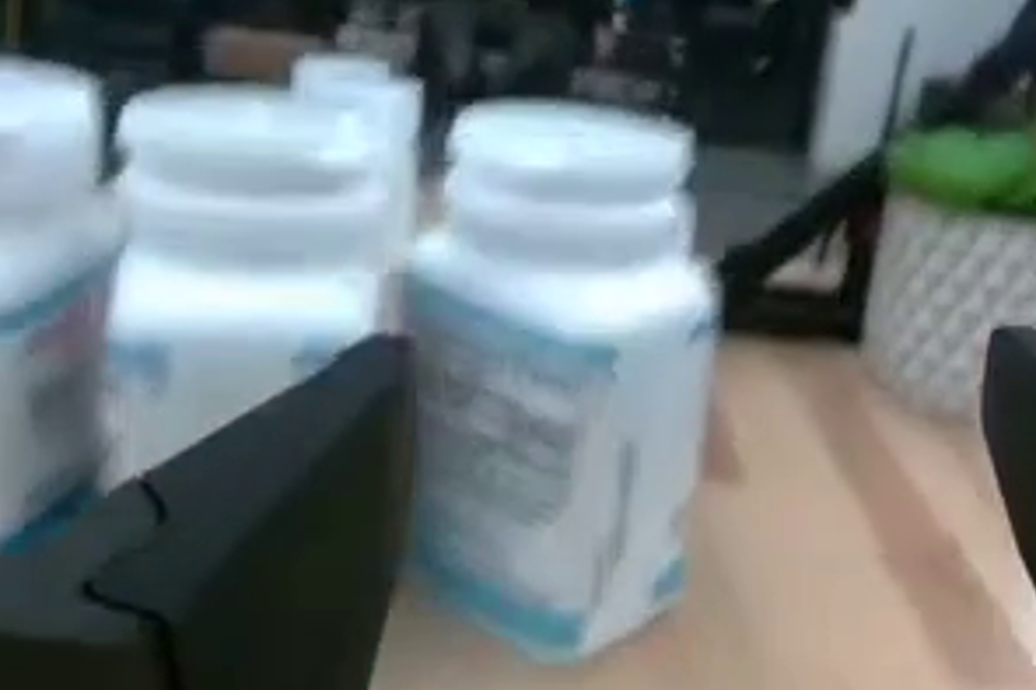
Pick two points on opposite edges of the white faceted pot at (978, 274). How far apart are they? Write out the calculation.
Real span: about 12.0 cm
Opposite edges: (969, 415), (1001, 218)
Span in the image = sqrt((1001 - 969)^2 + (415 - 218)^2) = 200 px
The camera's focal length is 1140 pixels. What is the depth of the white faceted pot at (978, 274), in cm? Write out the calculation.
Distance = focal length * real span / span in the image = 1140 * 12.0 / 200 = 68.4 cm
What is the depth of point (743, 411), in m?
0.666
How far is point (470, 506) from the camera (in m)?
0.181
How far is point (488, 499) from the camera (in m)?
0.179
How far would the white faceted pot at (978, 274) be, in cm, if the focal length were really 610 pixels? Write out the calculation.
Distance = focal length * real span / span in the image = 610 * 12.0 / 200 = 36.6 cm
